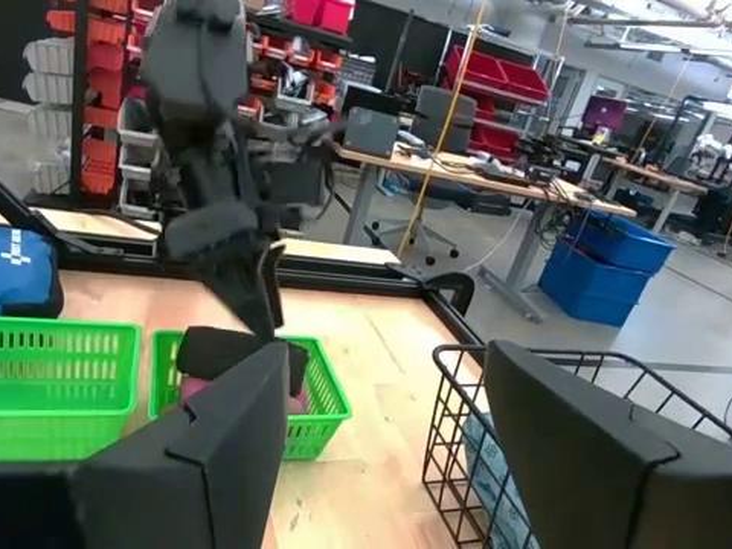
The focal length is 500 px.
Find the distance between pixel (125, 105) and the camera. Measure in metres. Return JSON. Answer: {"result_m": 2.07}
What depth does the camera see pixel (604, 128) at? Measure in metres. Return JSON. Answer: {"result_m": 4.74}
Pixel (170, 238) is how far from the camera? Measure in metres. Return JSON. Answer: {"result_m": 0.29}
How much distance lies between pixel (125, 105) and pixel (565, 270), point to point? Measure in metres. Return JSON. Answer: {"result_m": 2.70}
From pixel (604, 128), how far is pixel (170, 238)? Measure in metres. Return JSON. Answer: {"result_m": 5.21}
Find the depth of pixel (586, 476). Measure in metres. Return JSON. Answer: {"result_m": 0.07}
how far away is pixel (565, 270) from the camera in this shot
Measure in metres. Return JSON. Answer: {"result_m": 3.25}
